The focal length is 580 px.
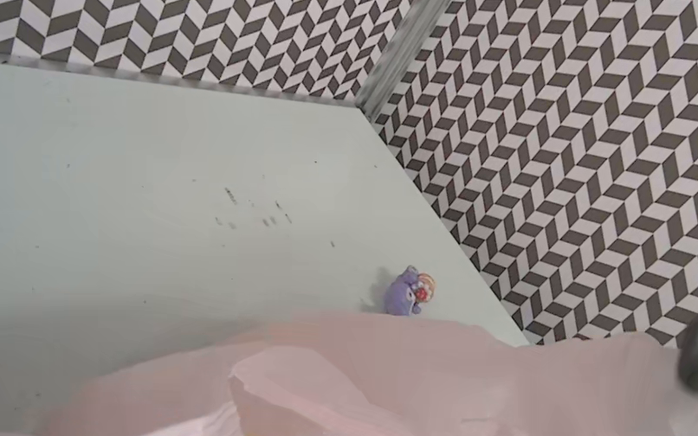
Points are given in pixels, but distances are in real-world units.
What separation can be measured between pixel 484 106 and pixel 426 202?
0.165 m

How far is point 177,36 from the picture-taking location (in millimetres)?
679

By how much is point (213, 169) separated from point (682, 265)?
1.758 ft

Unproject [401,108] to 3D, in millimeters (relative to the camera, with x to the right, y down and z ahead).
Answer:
(91, -157, 906)

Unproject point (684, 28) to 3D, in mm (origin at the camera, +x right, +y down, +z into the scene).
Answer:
(384, -201, 624)

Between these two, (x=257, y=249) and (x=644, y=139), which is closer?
(x=257, y=249)

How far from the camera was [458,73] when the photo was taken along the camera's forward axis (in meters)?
0.830

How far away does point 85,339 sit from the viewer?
1.382 feet

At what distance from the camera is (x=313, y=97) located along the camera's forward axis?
34.46 inches

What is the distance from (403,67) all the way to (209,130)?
14.36 inches

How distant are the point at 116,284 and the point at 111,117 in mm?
189

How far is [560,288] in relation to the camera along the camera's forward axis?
0.748 m

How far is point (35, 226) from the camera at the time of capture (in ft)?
1.519

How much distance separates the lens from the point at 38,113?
1.765ft

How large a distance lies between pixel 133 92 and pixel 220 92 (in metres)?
0.114

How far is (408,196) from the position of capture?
2.582 feet

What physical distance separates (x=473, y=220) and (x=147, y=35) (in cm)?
47.6

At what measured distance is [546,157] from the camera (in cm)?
74.8

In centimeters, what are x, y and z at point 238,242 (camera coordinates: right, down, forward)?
(-9.9, 2.5, 56.2)
